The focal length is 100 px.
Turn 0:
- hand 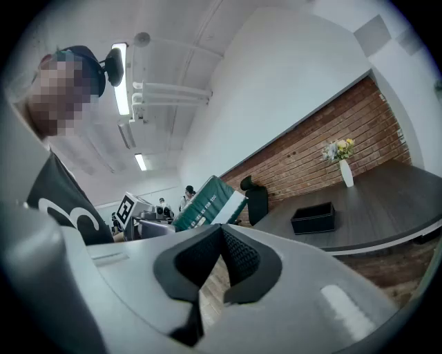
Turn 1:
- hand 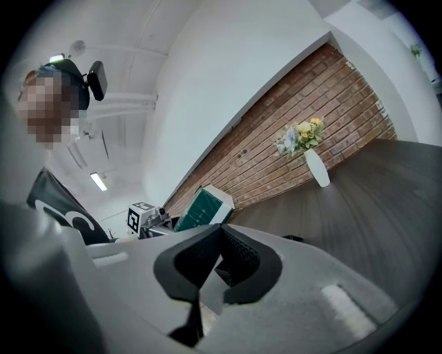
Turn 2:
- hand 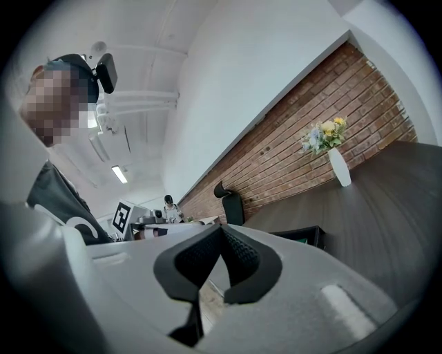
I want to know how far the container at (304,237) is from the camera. about 222 mm
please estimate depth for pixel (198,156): about 1381 mm
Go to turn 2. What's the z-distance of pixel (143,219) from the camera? about 157 mm
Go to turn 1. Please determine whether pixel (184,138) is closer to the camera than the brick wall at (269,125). no
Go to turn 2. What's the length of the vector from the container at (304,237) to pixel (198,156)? about 1352 mm
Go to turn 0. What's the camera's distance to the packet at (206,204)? about 147 mm
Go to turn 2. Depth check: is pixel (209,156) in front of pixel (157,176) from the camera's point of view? yes
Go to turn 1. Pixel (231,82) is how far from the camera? about 588 mm
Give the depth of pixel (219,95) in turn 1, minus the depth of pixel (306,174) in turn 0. -186 mm
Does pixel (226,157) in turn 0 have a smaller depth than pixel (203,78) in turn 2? no
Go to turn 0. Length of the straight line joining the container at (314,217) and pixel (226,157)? about 1413 mm
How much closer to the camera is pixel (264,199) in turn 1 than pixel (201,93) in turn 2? 185 mm
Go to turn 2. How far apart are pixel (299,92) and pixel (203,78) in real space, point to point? about 1001 mm
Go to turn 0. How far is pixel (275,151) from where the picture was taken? about 1089 mm
